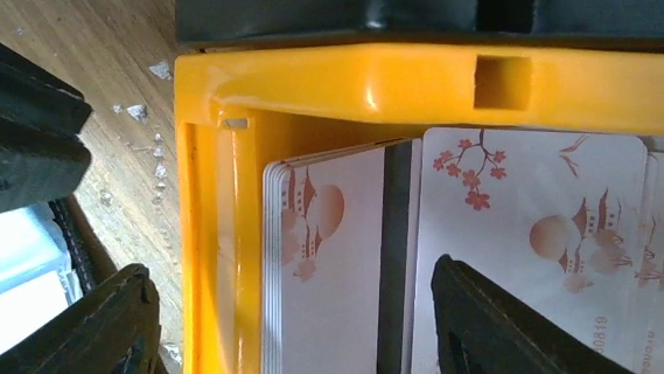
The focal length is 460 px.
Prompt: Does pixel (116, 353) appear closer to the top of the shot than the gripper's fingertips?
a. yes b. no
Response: b

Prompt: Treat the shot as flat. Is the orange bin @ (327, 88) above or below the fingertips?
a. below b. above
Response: b

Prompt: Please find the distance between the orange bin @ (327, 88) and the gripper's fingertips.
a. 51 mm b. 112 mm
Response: a

